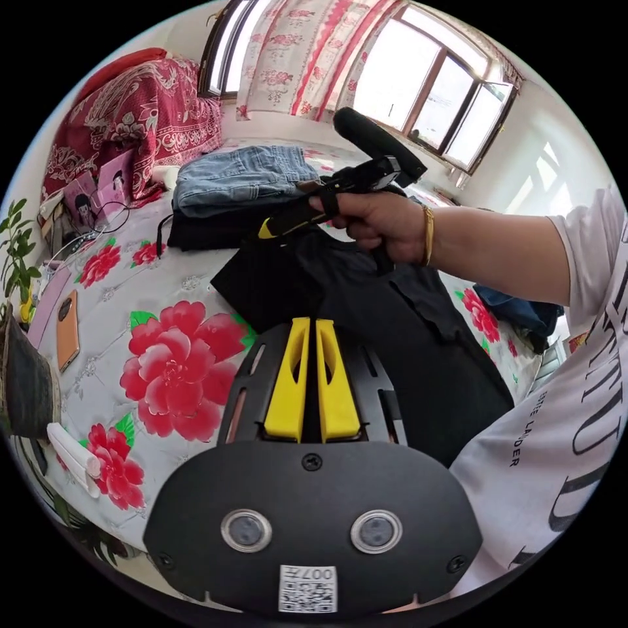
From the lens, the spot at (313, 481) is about 0.041 m away.
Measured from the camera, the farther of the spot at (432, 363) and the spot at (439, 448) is the spot at (432, 363).
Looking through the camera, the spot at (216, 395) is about 0.228 m away.
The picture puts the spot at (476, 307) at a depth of 0.519 m.
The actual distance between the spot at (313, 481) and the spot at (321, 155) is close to 1.811 m.
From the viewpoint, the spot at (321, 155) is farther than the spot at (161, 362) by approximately 0.943 m.
